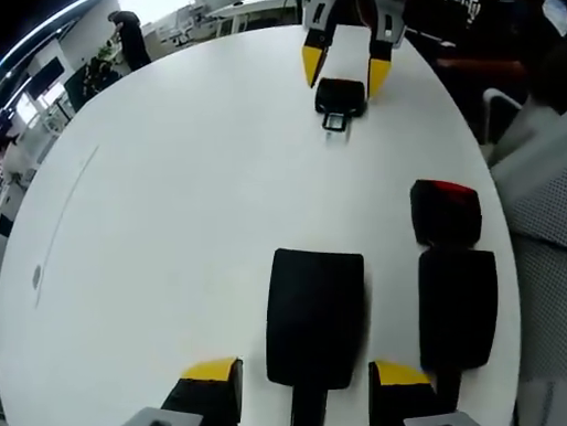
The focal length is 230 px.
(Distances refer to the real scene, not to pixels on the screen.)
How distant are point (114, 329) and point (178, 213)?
0.389 feet

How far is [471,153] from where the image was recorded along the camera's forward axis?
0.178 metres

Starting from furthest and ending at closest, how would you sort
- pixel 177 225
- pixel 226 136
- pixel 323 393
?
pixel 226 136 > pixel 177 225 > pixel 323 393

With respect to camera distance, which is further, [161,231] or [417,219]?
[161,231]

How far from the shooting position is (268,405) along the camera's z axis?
0.105 meters

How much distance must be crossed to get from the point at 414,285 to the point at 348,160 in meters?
0.111

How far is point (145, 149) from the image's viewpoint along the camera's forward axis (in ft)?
0.832

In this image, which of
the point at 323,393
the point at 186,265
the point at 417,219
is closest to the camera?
the point at 323,393

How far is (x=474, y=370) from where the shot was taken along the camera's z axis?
8.9cm

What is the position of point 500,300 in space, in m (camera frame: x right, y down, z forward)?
(0.160, 0.057, 0.107)

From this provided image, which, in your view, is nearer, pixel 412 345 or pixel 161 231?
pixel 412 345

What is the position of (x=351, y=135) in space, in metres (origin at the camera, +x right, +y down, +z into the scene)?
(0.061, -0.074, 0.203)

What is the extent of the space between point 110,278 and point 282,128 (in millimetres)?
217

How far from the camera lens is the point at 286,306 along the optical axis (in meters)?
0.108

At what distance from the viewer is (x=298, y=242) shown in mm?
156

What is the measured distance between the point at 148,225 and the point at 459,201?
0.814ft

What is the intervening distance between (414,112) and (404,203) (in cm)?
13.3

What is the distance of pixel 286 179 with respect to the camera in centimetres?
18.6

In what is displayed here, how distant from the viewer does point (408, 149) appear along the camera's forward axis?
0.186m

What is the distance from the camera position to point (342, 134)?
8.06 inches

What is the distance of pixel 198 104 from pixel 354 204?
251 millimetres

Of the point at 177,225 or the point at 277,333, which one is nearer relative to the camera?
the point at 277,333

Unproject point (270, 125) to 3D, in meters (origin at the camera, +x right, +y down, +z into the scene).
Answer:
(-0.014, -0.089, 0.225)
